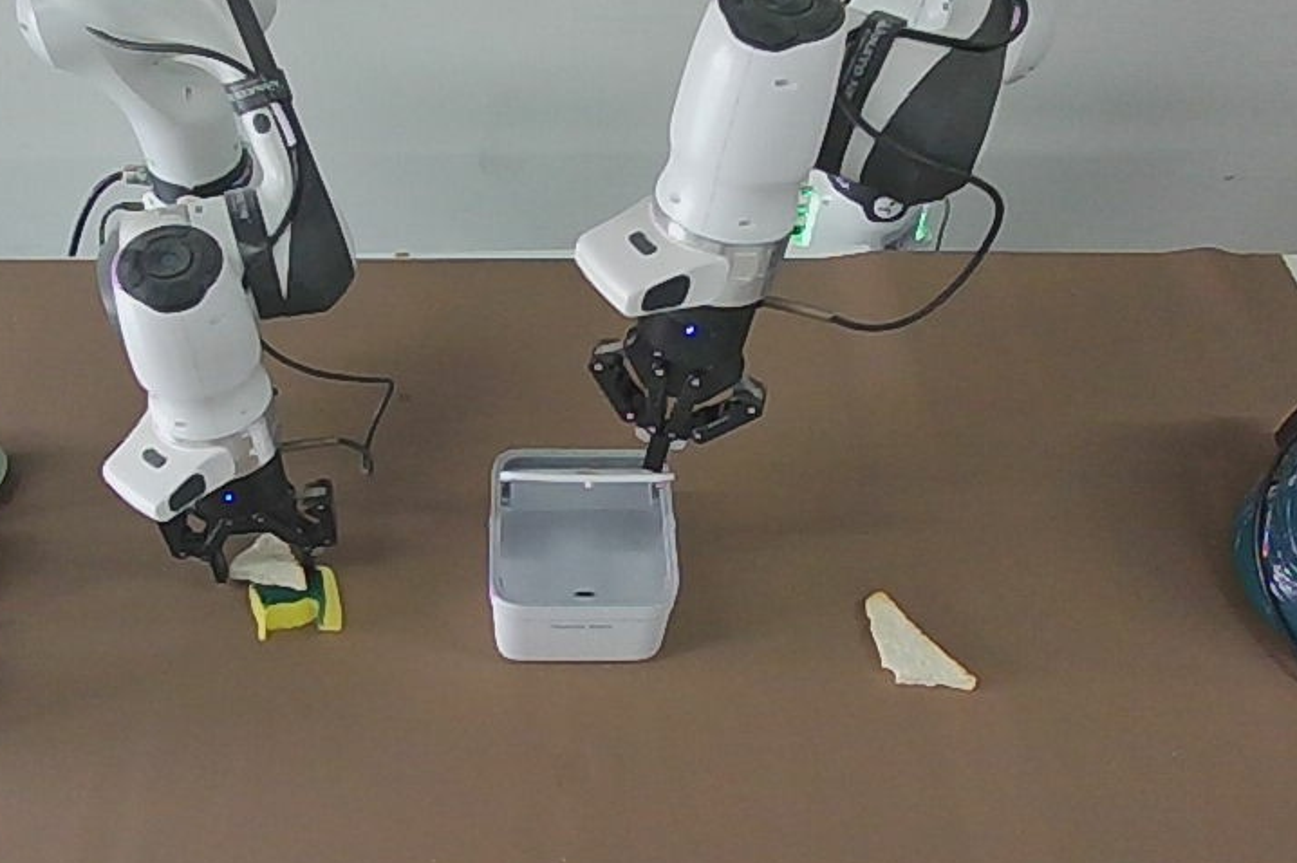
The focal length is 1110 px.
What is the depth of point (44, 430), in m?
1.09
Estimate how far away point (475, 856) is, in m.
0.86
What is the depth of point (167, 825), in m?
0.87
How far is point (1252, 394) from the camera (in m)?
1.15
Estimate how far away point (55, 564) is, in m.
1.00
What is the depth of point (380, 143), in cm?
187.7
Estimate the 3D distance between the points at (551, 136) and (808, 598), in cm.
113.1
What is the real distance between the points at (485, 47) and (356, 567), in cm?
104.7
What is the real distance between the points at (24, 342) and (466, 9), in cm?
88.1
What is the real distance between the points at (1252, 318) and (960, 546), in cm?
49.0
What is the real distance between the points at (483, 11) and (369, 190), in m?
0.40
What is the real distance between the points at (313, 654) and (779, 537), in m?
0.44
